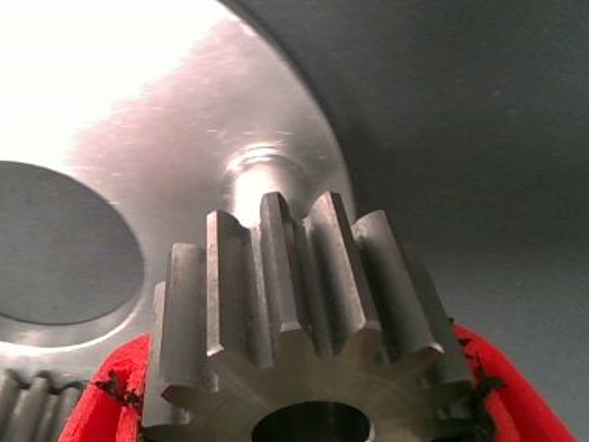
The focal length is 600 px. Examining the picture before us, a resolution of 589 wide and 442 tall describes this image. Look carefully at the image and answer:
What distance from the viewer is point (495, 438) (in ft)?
0.24

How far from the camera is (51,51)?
0.300ft

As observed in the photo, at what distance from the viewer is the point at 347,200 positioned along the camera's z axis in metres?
0.12

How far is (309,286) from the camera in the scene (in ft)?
0.25

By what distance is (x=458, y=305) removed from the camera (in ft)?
0.48

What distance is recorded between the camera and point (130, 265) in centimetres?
12.8

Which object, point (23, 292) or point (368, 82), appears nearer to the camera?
point (368, 82)

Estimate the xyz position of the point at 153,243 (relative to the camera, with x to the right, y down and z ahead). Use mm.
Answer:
(-28, 4, 118)

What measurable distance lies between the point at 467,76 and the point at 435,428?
62 millimetres

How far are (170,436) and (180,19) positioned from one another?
0.200ft

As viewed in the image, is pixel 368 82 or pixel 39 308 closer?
pixel 368 82

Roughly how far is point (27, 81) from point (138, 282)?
53mm

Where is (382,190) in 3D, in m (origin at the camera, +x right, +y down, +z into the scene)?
(0.018, -0.006, 0.123)

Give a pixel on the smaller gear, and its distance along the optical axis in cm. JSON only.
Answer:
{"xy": [306, 373], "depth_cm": 7.1}

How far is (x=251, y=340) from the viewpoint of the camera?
0.231 feet

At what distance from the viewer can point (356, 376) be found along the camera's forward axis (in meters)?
0.07

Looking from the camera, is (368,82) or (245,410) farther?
(368,82)
